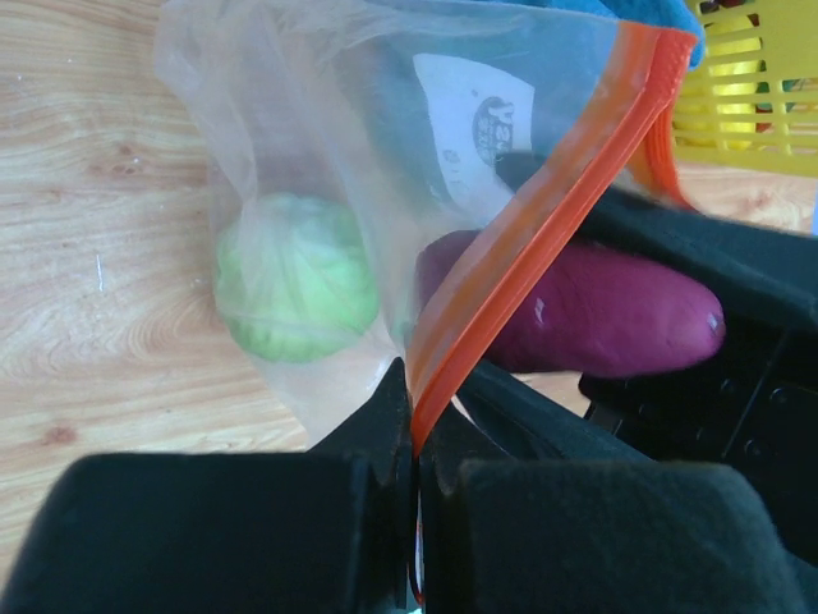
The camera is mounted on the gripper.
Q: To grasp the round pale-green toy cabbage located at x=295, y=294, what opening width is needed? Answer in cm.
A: Roughly 10.0 centimeters.
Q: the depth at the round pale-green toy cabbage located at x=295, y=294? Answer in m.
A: About 0.330 meters from the camera.
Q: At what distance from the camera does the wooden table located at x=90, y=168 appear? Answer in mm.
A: 279 millimeters from the camera.
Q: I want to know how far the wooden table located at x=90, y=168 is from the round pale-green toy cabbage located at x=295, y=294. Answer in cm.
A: It's about 13.6 centimeters.
